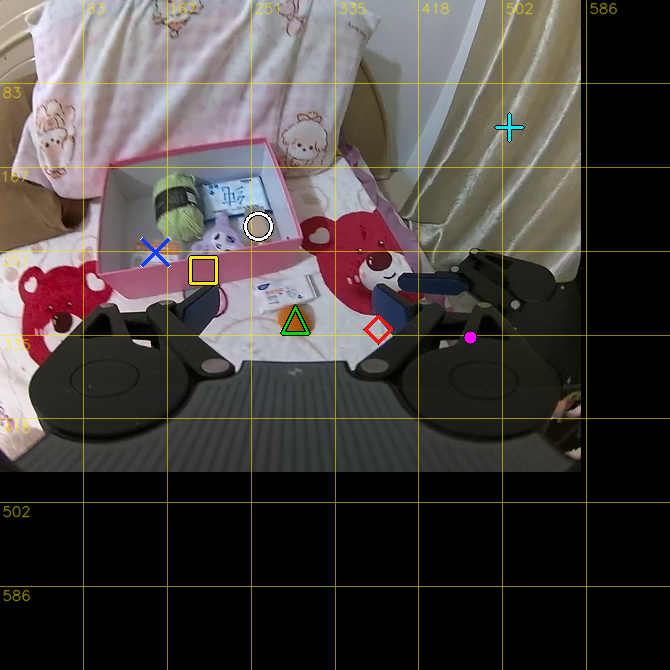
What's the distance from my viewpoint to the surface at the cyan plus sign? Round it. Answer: 0.45 metres
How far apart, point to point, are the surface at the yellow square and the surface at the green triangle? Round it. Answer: 0.14 metres
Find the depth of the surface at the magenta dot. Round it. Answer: 0.06 metres
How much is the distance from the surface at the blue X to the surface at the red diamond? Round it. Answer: 0.37 metres
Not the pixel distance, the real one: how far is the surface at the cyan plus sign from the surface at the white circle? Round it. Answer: 0.59 metres
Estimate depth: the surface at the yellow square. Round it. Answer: 0.35 metres
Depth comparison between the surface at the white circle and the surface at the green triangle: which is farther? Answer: the surface at the white circle
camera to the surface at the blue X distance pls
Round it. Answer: 0.38 metres
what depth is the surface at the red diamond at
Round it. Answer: 0.39 metres
